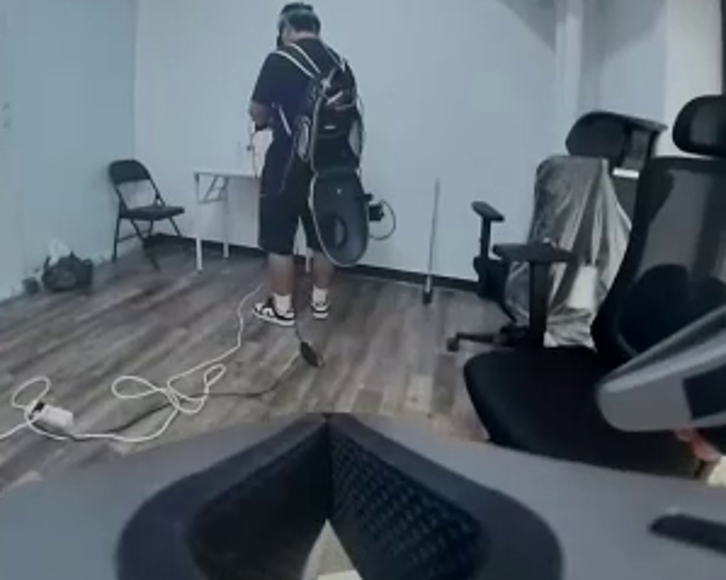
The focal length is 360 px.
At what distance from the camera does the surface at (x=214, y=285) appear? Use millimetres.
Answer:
2359
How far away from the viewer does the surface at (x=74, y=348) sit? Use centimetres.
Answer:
147
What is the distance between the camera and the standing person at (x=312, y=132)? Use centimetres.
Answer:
148
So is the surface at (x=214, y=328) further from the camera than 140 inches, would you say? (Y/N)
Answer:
N
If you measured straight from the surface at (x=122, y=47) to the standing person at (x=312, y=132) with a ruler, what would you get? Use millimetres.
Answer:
2192
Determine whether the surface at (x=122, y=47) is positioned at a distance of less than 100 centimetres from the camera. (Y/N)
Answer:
N
